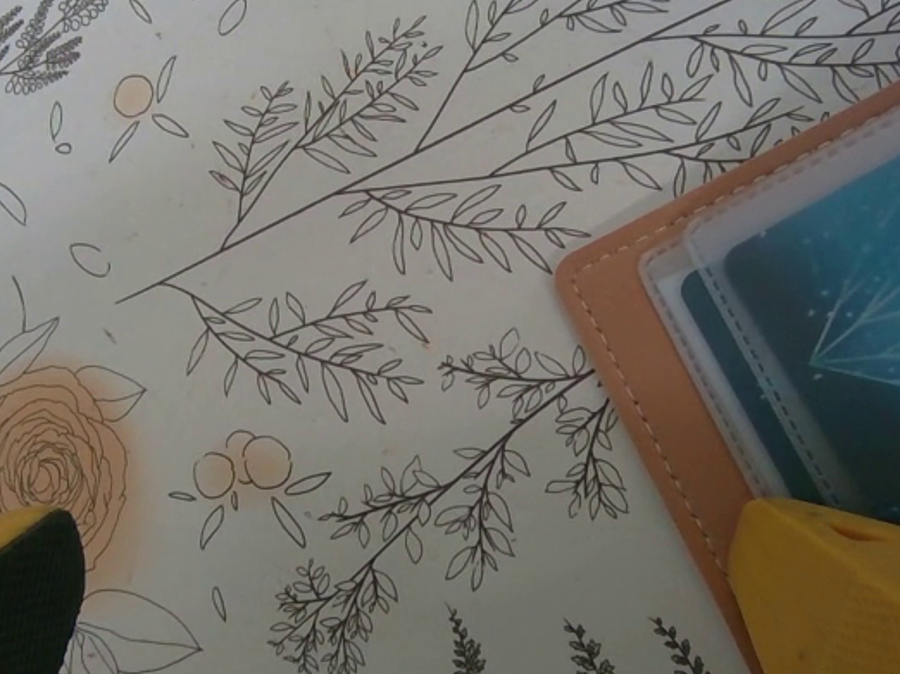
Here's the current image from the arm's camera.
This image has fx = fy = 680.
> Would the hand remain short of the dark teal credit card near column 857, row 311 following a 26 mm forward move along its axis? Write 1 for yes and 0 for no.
0
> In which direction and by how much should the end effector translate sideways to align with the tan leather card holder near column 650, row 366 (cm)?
right 3.7
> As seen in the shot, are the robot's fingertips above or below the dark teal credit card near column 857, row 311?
below
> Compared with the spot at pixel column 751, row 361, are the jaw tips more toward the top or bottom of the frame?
bottom
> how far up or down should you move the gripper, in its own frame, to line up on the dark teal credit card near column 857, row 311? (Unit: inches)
up 1.1
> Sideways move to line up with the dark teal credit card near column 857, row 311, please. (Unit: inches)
right 2.4
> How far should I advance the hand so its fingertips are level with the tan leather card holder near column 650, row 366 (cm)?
1.9
